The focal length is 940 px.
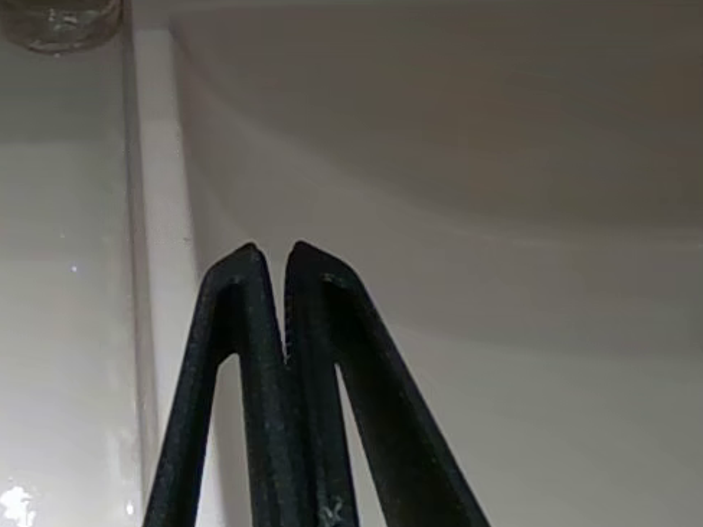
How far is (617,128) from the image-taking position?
495 mm

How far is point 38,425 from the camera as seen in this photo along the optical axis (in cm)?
31.3

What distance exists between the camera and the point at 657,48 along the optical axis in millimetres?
479

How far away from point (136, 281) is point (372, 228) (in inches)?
6.55

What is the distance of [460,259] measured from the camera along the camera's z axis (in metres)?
0.48

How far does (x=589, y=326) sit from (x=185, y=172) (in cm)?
22.9

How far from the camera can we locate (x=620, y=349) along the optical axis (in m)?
0.46

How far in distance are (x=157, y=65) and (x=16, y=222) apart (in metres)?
0.09

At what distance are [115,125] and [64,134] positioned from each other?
2.5 cm

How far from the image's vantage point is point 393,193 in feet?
1.58

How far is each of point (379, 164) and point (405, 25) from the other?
0.225ft

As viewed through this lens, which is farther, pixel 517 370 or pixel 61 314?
pixel 517 370

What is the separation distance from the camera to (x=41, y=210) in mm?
391

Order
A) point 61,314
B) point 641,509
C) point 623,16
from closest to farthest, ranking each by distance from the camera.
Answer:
1. point 61,314
2. point 641,509
3. point 623,16

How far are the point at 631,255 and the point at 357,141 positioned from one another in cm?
15.3

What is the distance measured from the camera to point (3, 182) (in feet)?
1.32

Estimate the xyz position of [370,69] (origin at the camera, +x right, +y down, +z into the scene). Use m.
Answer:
(0.007, -0.090, 0.453)

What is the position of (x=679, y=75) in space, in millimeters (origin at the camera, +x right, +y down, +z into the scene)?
(154, -90, 488)

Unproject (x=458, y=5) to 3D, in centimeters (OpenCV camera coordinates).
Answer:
(4.6, -11.7, 44.7)

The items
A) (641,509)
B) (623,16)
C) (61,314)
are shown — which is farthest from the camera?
(623,16)

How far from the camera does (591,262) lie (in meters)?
0.50

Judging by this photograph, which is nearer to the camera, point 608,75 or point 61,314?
point 61,314

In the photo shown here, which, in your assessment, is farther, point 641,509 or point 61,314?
point 641,509
